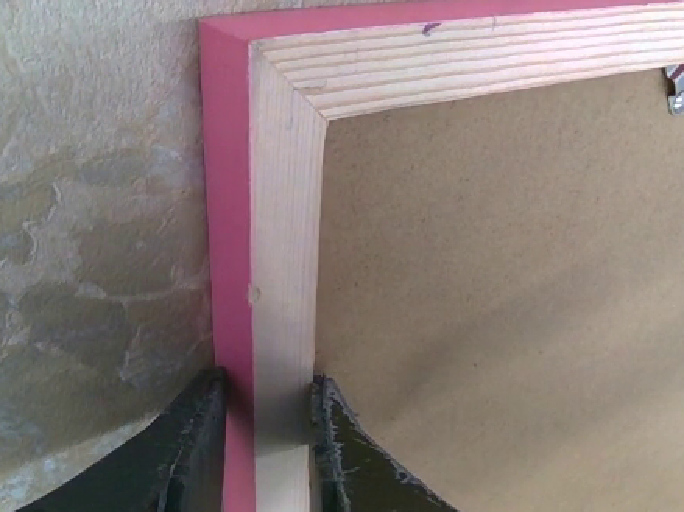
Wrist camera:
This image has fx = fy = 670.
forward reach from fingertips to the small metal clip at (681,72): 6.7 centimetres
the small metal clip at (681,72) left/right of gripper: right
